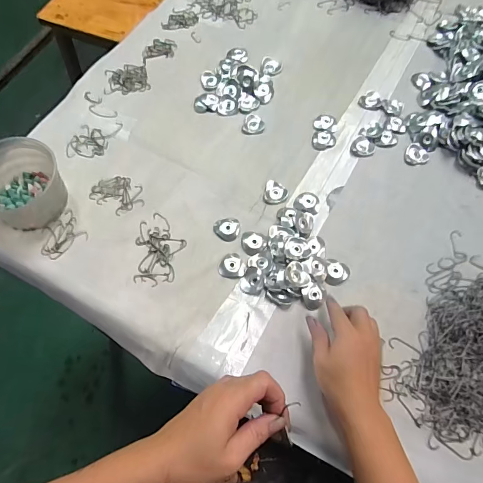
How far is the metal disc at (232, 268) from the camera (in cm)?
50.0
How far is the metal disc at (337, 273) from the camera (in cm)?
49.6
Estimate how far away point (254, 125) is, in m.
0.586
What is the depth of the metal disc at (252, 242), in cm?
51.2
